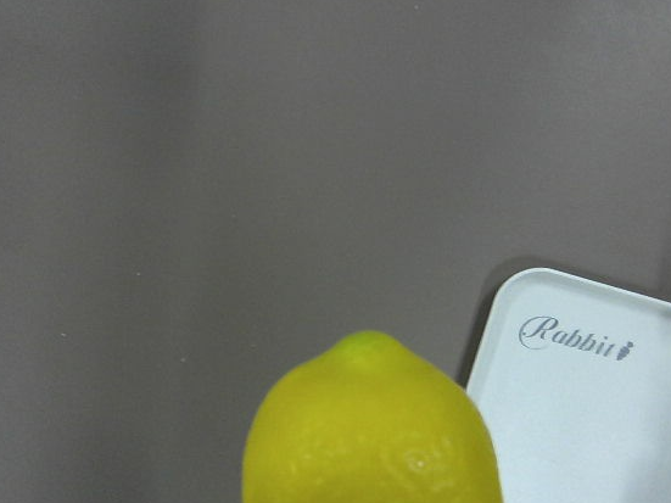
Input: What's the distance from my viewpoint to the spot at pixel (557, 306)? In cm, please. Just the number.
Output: 43.3
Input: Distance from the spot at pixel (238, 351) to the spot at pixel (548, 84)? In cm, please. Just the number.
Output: 31.0
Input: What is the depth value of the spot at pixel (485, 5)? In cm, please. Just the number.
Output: 42.3
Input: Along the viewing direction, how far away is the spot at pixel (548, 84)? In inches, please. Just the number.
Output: 16.8
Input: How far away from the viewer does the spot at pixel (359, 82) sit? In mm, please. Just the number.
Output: 425
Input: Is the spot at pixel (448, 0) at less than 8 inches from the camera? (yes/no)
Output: No.
